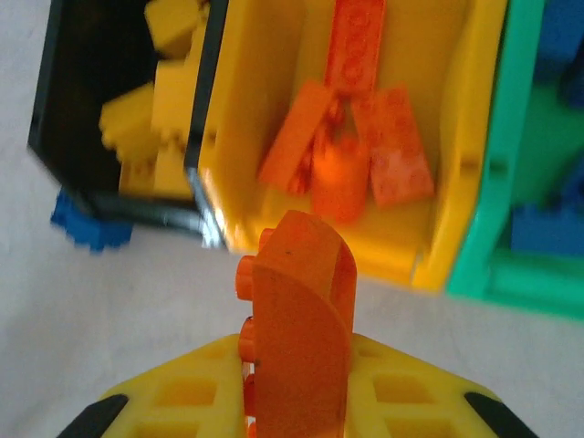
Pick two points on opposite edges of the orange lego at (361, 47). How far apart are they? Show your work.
True span ≈ 3.1 cm
Edges: (329, 43), (379, 50)
Span in the image = √((379 − 329)² + (50 − 43)²) = 50 px
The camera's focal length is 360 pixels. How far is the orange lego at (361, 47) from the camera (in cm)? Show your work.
Depth = focal length × true span ÷ span in the image = 360 × 3.1 ÷ 50 = 22.3 cm
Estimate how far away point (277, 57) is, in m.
0.209
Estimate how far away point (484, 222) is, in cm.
13.5
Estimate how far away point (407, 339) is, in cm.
21.3
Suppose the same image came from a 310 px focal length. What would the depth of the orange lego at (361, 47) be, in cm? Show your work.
Depth = focal length × true span ÷ span in the image = 310 × 3.1 ÷ 50 = 19.2 cm
